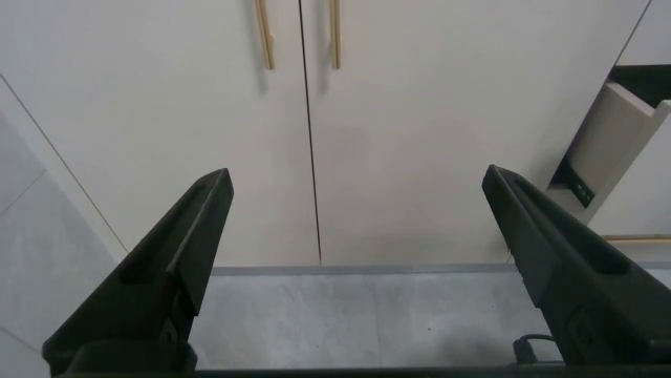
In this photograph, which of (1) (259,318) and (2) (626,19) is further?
(1) (259,318)

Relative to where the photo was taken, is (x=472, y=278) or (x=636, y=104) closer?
(x=636, y=104)

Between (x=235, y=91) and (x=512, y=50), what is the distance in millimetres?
356

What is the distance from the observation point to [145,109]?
464 mm

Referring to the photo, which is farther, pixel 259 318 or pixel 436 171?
pixel 259 318

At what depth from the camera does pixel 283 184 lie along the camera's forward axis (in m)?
0.561

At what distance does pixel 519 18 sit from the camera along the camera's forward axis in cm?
39.1

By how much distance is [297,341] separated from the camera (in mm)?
715

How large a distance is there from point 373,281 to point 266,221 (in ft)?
1.096

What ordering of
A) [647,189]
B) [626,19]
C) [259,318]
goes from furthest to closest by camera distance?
[259,318]
[647,189]
[626,19]

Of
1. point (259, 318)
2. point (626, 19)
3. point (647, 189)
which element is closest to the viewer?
point (626, 19)

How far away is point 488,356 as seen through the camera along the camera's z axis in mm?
685

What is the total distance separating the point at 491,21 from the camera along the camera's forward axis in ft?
1.287

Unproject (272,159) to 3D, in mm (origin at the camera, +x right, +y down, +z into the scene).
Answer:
(-94, -52, 525)

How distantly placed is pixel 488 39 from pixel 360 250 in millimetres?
434

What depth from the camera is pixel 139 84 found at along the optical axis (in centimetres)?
43.9

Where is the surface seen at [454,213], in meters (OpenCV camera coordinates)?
(0.222, 0.039, 0.620)

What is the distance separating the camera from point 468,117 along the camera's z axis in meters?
0.481

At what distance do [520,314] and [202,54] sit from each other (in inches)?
31.56

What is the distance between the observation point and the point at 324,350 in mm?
703

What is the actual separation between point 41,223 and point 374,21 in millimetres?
581

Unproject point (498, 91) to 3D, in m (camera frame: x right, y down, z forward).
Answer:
(0.224, -0.136, 0.455)

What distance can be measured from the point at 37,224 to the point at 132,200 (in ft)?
0.442
